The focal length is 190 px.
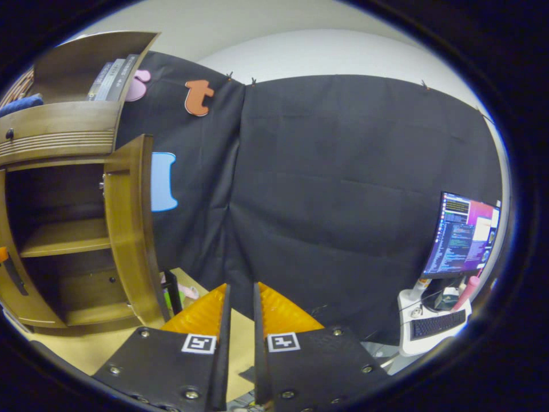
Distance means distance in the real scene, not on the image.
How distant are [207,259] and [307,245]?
59.5cm

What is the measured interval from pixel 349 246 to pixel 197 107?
3.473 feet

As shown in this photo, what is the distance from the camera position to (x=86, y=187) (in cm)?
35.0

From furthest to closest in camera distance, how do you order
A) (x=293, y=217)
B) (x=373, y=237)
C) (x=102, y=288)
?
(x=293, y=217) > (x=373, y=237) > (x=102, y=288)

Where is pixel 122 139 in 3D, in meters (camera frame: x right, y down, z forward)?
(-0.587, -0.315, 0.499)

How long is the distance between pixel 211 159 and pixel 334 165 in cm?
61.5

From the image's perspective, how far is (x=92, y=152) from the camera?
0.21m

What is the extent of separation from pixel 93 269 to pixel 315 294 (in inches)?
38.46

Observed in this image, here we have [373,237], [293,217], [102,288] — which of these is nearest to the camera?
[102,288]

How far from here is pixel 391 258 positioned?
0.67m

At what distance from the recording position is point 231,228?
1058mm

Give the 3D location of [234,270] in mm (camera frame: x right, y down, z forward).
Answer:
(-245, 466, 1080)

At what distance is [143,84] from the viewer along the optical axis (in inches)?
19.01

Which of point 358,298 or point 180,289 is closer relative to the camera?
point 180,289

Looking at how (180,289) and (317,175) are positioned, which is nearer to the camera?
(180,289)

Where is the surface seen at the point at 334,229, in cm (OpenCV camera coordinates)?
(26.8, 11.5, 77.2)

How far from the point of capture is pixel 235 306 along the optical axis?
1086 mm

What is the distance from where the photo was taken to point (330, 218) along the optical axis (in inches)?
30.64

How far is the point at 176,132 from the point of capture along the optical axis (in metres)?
0.71

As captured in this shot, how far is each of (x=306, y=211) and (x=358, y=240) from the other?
0.28m

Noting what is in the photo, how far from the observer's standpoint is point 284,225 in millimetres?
878

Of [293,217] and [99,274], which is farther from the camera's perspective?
[293,217]

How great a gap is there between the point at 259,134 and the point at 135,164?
0.91m
